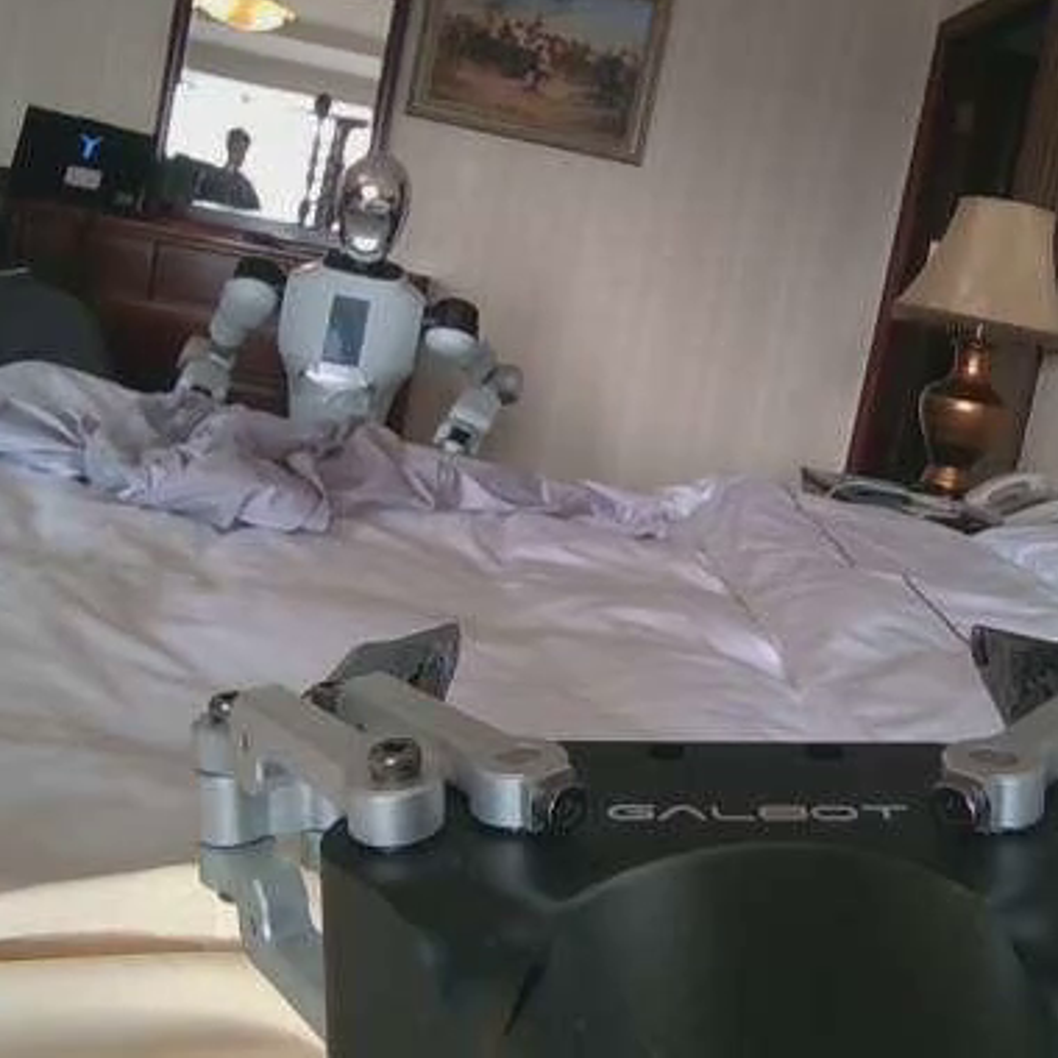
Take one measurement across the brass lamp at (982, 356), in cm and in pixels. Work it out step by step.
Physical span ≈ 60.6 cm
Opposite edges: (968, 198), (991, 448)
Apparent span = √((991 - 968)² + (448 - 198)²) = 251 px
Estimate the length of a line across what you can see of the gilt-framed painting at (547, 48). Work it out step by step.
Physical span ≈ 79.4 cm
Opposite edges: (425, 22), (659, 73)
Apparent span = √((659 - 425)² + (73 - 22)²) = 239 px
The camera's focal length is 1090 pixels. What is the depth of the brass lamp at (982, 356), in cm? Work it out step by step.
Distance = focal length · physical span / apparent span = 1090 · 60.6 / 251 = 263.2 cm
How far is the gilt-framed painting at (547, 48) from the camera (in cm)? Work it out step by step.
Distance = focal length · physical span / apparent span = 1090 · 79.4 / 239 = 362.1 cm
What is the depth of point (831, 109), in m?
3.852
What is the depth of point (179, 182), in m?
3.475
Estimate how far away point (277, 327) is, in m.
2.277
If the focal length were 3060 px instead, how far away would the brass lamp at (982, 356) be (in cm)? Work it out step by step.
Distance = focal length · physical span / apparent span = 3060 · 60.6 / 251 = 738.8 cm
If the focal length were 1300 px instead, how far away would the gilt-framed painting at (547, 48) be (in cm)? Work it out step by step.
Distance = focal length · physical span / apparent span = 1300 · 79.4 / 239 = 431.9 cm
